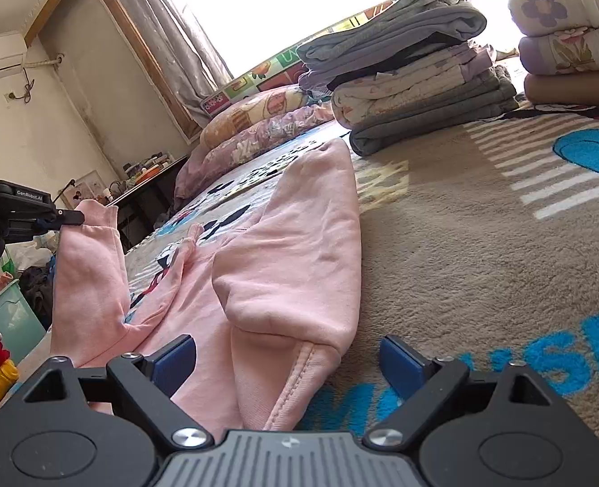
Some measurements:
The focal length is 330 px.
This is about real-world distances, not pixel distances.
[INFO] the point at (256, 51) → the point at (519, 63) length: 142.3 cm
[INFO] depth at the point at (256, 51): 163.5 cm
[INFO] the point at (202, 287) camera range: 30.6 cm
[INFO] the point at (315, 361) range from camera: 13.3 cm
